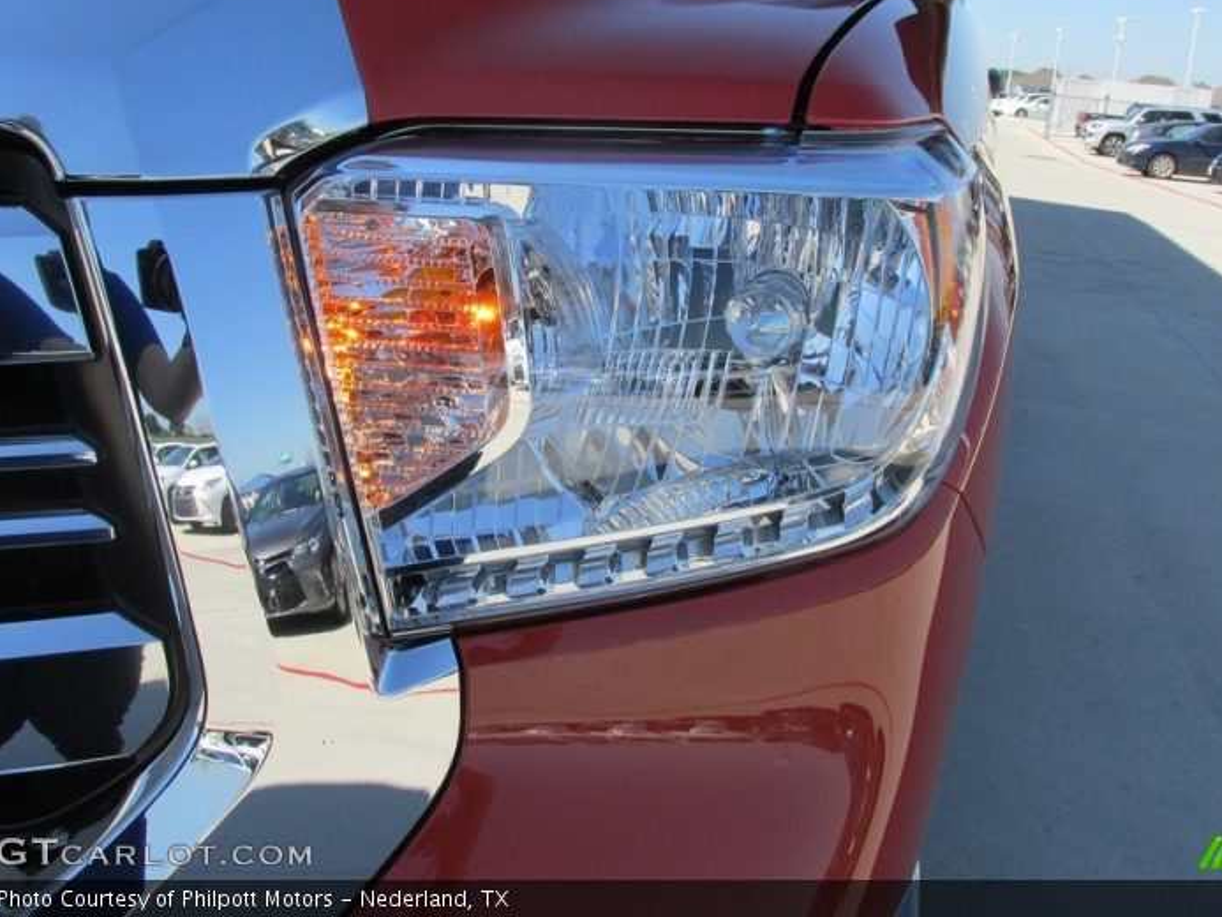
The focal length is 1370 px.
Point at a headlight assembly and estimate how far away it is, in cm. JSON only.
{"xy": [630, 353], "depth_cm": 87.7}
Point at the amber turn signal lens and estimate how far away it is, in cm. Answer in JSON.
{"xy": [408, 341], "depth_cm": 84.4}
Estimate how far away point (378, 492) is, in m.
0.851
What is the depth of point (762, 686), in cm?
84.4
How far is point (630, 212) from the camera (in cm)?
85.9
